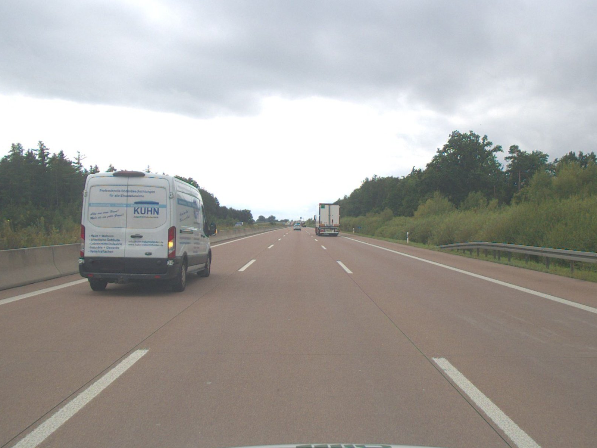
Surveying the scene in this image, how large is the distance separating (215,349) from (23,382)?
7.45 ft

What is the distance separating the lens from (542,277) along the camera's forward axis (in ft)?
58.9

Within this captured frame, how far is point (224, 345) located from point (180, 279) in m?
5.79

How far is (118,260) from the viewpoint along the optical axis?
10.0 metres

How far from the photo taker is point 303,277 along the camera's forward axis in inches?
685

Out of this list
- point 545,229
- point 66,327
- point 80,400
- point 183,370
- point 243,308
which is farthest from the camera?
point 545,229

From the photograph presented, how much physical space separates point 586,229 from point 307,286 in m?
16.4

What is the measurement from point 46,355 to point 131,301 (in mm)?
4978

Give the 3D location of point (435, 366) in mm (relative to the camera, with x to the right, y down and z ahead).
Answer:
(1512, 1502, 6631)

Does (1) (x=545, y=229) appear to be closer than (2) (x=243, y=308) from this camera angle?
No

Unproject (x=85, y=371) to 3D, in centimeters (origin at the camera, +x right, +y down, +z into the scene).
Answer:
(-220, 145, 627)

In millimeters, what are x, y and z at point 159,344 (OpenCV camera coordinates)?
(-1745, 1445, 7636)

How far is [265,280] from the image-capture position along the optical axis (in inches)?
652

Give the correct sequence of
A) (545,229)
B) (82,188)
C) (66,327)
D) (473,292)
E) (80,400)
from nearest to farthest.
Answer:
(80,400), (66,327), (82,188), (473,292), (545,229)

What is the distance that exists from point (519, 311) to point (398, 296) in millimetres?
3061

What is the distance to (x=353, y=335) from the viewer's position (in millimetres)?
8427

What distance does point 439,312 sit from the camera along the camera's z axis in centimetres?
1064

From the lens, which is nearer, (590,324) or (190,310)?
(590,324)

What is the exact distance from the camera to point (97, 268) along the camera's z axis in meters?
9.96

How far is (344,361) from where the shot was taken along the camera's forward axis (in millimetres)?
6885

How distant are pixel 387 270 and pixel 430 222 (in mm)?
40744

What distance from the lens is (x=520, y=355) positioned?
720cm

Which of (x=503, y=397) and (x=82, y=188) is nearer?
(x=503, y=397)
